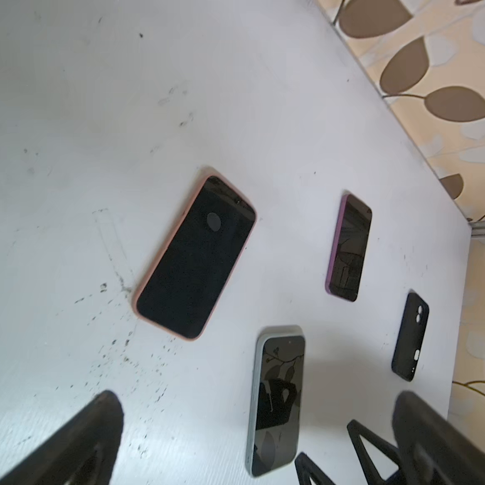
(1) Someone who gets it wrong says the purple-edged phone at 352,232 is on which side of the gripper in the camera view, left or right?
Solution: Left
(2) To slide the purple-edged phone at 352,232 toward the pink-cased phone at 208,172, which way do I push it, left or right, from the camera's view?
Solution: Left
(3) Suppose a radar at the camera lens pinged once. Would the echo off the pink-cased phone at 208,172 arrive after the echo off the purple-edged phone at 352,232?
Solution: No
